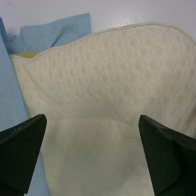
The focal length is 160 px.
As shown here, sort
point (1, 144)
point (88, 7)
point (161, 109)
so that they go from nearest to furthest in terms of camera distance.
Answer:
1. point (1, 144)
2. point (161, 109)
3. point (88, 7)

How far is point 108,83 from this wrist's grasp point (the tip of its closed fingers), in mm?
71

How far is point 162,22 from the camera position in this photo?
28.4cm

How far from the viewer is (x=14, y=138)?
0.317 ft

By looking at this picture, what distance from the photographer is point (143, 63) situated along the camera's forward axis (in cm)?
20.0

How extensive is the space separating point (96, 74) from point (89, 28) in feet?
0.37

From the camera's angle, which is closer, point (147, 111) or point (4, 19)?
point (147, 111)

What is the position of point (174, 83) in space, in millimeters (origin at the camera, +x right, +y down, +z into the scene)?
(93, -18, 192)

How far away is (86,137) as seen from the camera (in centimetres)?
22.3

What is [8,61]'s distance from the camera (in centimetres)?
24.1

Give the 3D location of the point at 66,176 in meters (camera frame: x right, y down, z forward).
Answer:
(-0.045, 0.114, 0.227)

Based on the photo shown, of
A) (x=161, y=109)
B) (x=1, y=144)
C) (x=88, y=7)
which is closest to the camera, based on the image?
(x=1, y=144)

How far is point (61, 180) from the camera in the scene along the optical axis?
0.23 metres

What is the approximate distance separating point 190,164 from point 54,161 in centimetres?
20.2

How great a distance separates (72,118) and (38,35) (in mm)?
165

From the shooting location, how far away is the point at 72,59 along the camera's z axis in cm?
22.0

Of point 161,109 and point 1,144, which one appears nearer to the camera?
point 1,144

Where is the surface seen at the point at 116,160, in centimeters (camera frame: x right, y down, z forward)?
(2.5, 8.5, 21.6)

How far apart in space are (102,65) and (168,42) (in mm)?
88

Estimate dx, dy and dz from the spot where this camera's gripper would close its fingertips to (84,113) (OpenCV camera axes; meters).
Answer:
(-0.013, 0.004, 0.075)

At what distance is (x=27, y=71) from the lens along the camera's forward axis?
0.781 ft

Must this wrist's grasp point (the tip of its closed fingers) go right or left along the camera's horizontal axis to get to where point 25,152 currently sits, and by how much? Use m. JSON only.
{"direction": "left", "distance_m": 0.045}

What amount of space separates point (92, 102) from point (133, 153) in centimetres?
8.7

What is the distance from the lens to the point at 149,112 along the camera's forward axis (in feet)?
0.64

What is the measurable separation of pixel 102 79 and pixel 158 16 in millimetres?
175

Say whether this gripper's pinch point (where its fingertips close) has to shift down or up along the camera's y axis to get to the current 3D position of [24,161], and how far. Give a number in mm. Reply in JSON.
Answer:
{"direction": "down", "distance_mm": 26}
